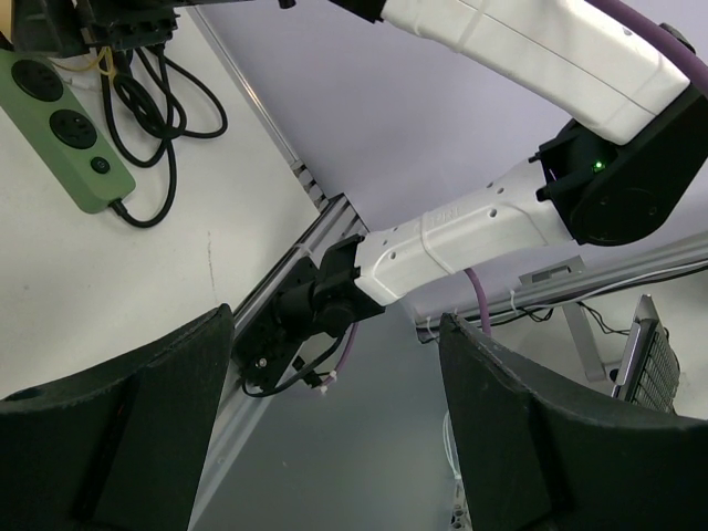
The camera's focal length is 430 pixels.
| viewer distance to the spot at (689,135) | 10.2in |
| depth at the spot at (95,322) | 14.4in |
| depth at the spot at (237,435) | 17.3in |
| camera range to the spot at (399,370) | 28.8in |
